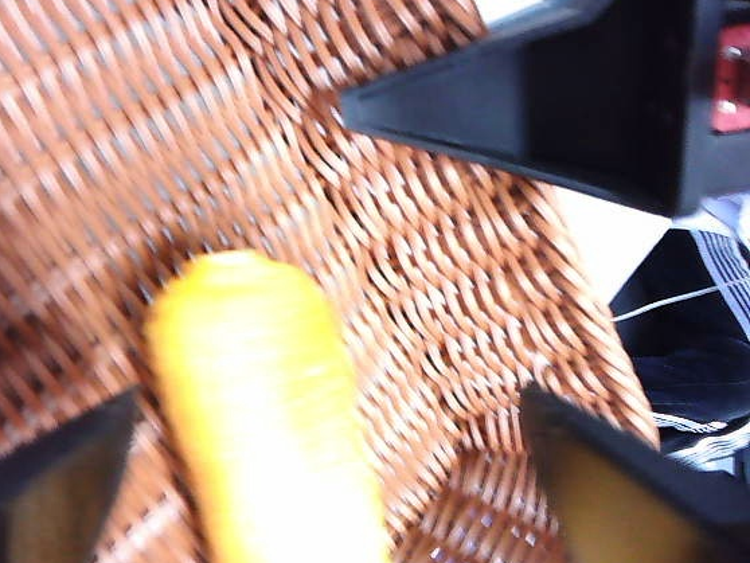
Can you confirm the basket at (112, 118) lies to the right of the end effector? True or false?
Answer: False.
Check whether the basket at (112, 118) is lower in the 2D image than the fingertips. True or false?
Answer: False.
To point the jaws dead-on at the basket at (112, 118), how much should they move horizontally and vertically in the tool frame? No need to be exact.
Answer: Left by 7 centimeters; up by 5 centimeters.
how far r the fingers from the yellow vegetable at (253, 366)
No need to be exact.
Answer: Around 5 centimeters.
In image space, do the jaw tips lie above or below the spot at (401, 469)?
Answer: Above.
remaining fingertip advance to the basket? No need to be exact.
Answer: Around 7 centimeters.
